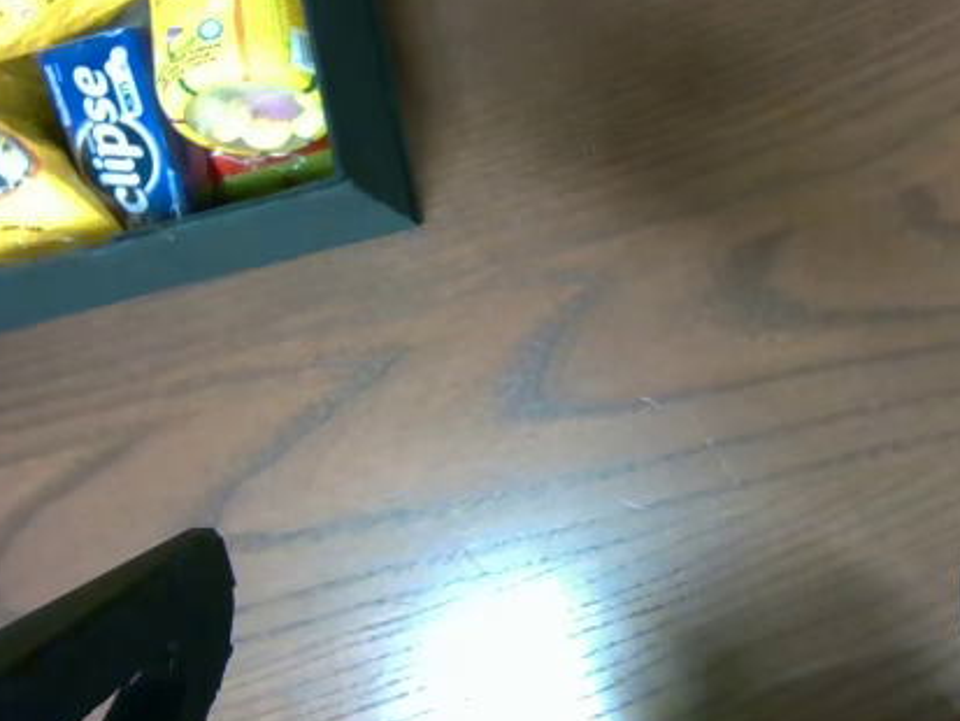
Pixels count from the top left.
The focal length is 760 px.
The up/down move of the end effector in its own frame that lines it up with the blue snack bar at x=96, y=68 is 4.0 centimeters up.
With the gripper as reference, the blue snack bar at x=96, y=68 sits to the left.
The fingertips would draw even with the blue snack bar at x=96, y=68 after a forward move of 19.1 centimeters.
